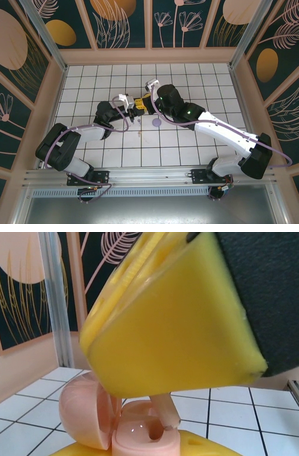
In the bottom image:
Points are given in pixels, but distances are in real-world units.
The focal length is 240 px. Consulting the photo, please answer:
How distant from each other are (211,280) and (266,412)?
0.556m

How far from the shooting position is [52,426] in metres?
0.475

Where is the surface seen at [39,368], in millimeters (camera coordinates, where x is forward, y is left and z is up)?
(742, 354, -80)

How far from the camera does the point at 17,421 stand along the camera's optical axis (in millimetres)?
489

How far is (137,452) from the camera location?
0.060 m

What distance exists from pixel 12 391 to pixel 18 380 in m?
0.041

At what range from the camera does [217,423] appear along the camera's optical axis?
48.1cm

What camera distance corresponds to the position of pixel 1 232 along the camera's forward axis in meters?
0.593

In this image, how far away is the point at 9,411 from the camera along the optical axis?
0.530 meters

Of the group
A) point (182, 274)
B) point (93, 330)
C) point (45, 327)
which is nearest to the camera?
point (182, 274)

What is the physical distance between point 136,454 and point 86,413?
0.057 ft

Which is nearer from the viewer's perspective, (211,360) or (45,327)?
(211,360)

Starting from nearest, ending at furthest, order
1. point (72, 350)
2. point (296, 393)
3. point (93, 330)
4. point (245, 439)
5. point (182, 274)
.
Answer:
point (182, 274) < point (93, 330) < point (245, 439) < point (296, 393) < point (72, 350)

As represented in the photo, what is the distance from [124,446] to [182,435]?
0.085 ft

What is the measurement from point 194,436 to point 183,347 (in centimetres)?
4.2

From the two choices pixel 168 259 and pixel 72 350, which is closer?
pixel 168 259

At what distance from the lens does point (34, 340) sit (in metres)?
0.719

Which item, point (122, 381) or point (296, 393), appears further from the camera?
point (296, 393)

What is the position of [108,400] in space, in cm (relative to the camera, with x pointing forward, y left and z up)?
(7.5, 1.3, -1.8)

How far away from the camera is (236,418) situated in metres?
0.497

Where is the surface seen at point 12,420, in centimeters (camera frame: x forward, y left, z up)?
(49.5, 30.1, -16.8)

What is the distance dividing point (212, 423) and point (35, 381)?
1.753 feet

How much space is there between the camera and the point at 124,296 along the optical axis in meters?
0.061
